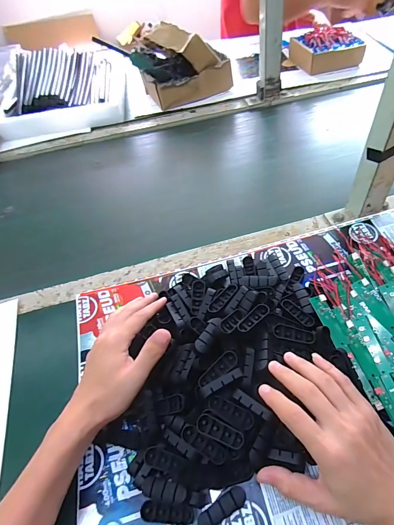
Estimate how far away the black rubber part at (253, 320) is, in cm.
37.5
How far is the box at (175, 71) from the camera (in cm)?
80.0
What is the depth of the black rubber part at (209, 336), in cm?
35.3
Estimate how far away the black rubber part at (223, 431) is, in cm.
30.4
